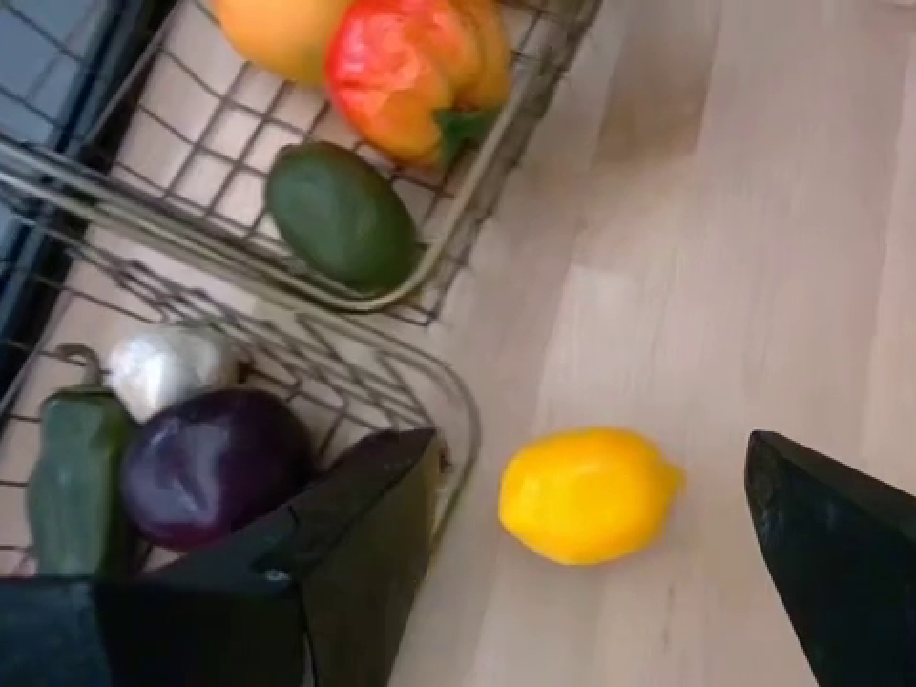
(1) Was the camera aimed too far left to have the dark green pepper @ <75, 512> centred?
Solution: no
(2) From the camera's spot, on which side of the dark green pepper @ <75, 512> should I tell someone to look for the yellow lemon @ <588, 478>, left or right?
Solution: right
